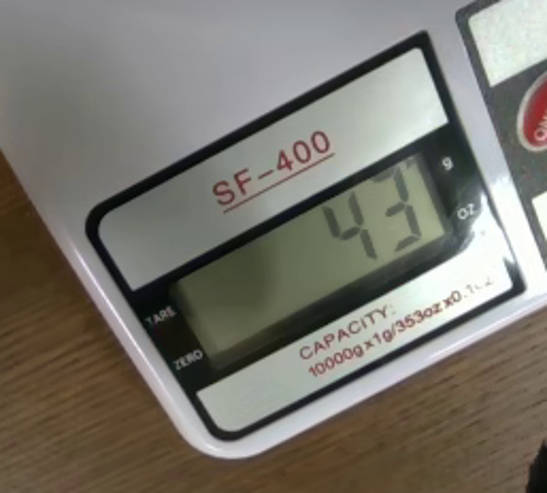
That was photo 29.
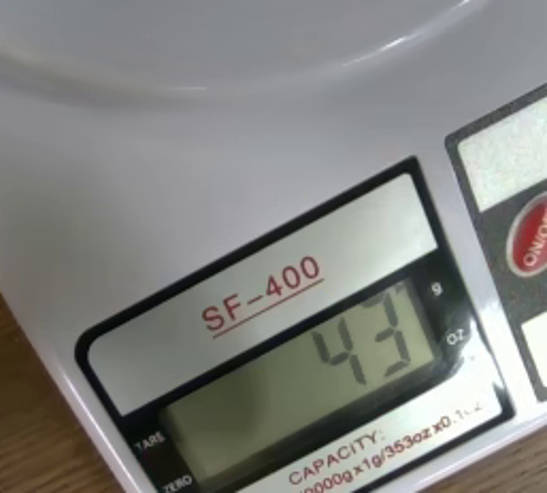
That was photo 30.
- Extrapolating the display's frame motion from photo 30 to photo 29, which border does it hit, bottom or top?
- Top
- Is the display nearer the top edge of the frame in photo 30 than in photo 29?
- No
